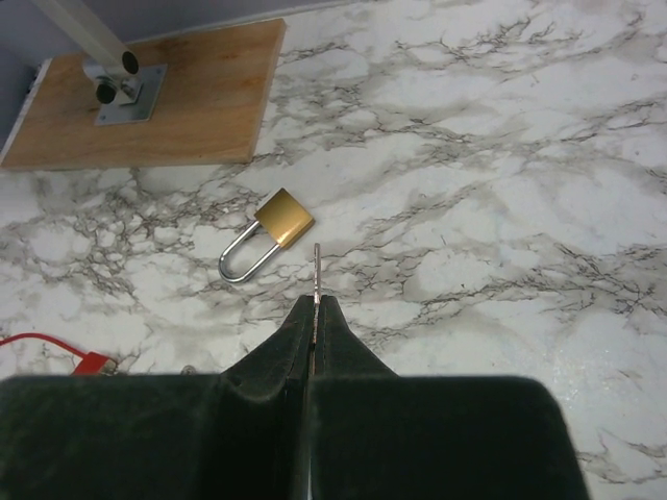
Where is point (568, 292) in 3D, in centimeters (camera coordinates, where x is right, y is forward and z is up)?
(19.5, 34.1, -3.4)

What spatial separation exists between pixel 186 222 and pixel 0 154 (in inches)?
16.67

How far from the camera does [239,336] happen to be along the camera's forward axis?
0.420m

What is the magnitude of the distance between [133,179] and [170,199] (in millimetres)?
78

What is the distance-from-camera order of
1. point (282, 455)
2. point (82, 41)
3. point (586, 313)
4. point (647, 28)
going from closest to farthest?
point (282, 455), point (586, 313), point (647, 28), point (82, 41)

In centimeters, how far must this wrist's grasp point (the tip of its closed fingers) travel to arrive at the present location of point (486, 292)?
25.4

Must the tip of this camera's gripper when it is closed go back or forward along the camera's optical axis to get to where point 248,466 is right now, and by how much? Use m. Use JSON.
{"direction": "back", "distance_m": 0.102}

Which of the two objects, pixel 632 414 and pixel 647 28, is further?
pixel 647 28

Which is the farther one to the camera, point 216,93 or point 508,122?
point 216,93

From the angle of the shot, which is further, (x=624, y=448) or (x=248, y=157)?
(x=248, y=157)

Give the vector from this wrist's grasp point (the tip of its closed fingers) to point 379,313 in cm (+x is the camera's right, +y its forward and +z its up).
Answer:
(4.7, 23.4, -3.7)

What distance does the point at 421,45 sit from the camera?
18.99 inches

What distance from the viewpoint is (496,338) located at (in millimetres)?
345

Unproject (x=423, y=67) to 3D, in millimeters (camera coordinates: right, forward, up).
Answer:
(101, 470, 214)

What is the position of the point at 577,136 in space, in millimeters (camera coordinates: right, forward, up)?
(230, 386, 110)

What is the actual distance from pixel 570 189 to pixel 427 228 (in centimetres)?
13.3

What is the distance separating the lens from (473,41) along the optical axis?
1.515 feet

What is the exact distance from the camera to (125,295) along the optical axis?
0.484m

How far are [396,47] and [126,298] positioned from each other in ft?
1.449

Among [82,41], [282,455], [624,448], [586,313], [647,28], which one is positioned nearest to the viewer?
[282,455]

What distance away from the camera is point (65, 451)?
3.0 cm

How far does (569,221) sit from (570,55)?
18.8cm

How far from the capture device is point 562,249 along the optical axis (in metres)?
0.355

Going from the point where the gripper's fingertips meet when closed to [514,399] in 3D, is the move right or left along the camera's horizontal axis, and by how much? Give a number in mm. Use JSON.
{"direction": "right", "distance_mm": 20}

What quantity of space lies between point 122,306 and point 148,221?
11.0 centimetres

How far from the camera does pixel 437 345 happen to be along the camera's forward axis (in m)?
0.358

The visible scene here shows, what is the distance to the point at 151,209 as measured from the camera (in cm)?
51.9
